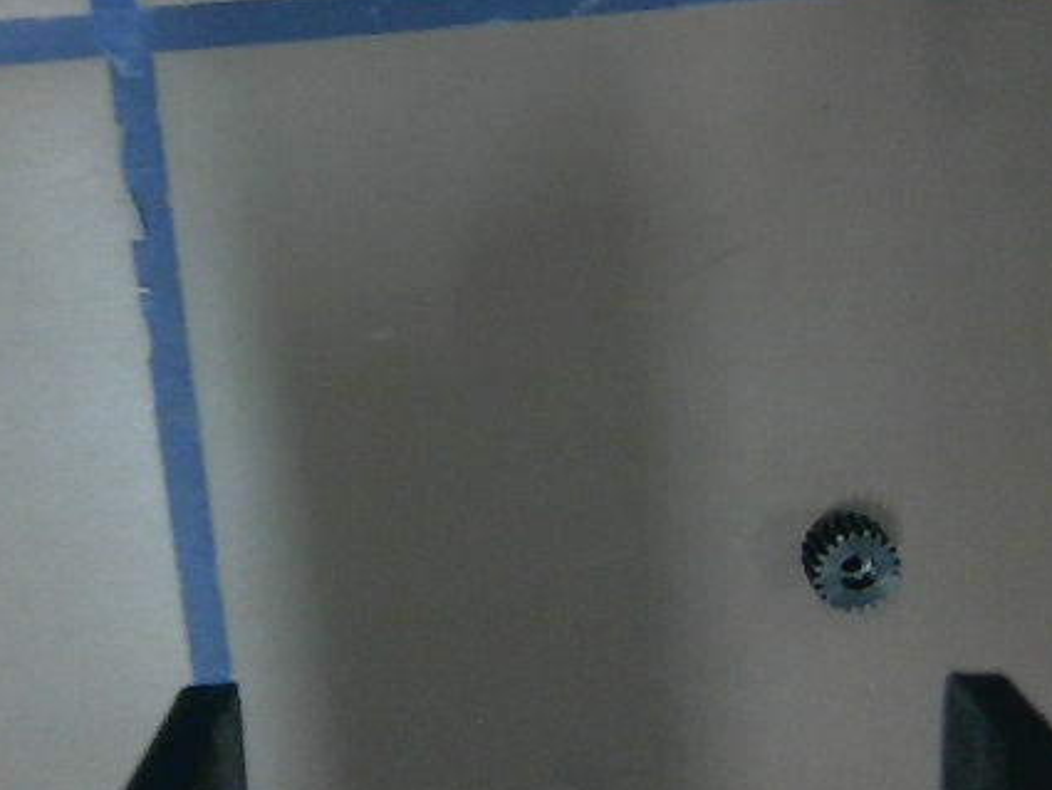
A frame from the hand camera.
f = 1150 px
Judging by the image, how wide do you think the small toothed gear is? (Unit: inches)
0.9
